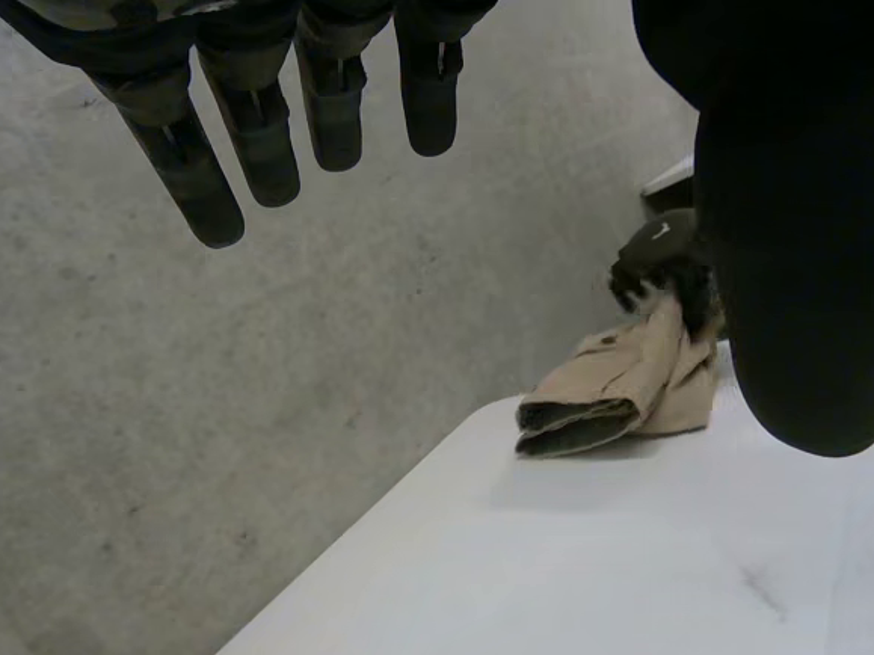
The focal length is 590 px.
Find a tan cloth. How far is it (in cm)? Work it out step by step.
Position in the image: (639, 378)
Endpoints: (534, 389), (712, 355)
Size in the image = √((712 - 534)² + (389 - 355)²) = 181 px
Physical size ≈ 18.4 cm
Depth = focal length · physical size / size in the image = 590 · 18.4 / 181 = 60.0 cm
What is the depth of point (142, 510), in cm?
58.3
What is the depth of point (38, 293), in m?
0.559
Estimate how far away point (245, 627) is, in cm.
62.3
